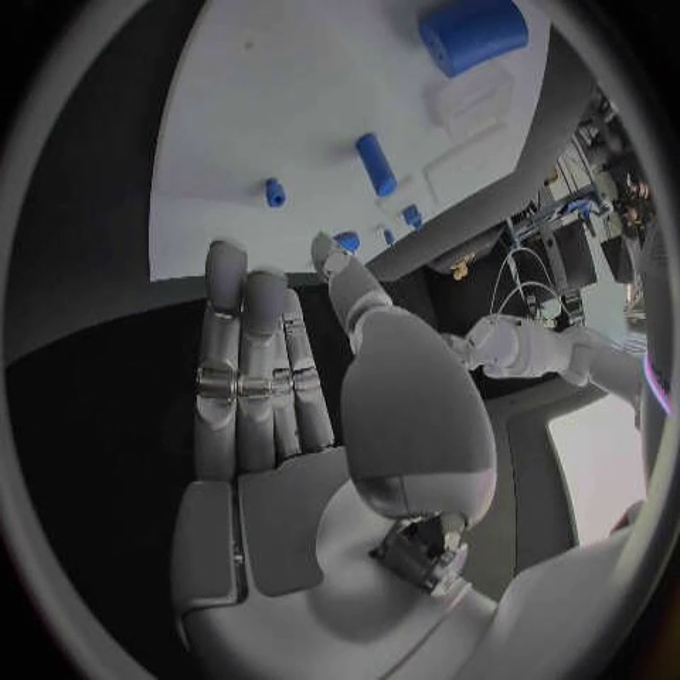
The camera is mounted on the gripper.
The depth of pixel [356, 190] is 174mm.
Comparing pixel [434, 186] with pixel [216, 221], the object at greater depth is pixel [434, 186].
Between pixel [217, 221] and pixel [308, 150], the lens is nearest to pixel [308, 150].
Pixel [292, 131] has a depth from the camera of 90mm.
